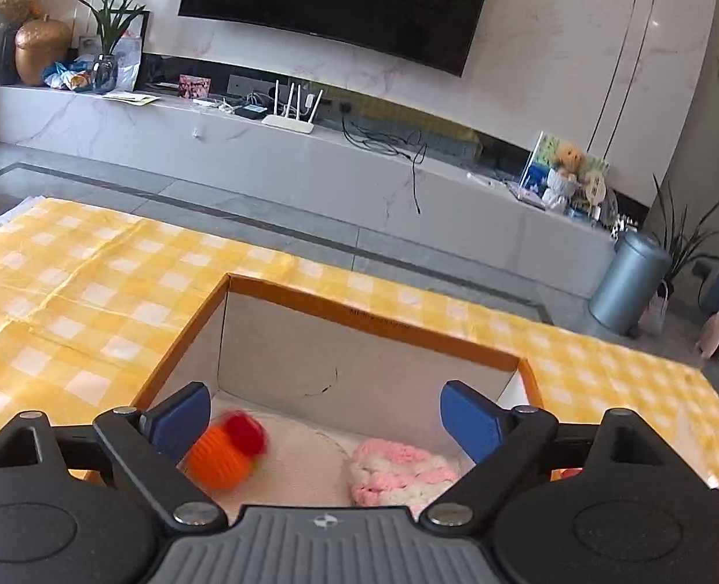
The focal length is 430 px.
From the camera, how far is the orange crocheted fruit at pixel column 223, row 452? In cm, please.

22.3 cm.

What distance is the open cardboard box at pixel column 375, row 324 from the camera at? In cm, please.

25.9 cm.

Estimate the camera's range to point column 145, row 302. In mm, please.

367 mm.

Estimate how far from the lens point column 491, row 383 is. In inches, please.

10.6 in.

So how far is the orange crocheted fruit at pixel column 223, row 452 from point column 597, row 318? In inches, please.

66.4 in.

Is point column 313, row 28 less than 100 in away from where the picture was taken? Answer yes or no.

Yes.

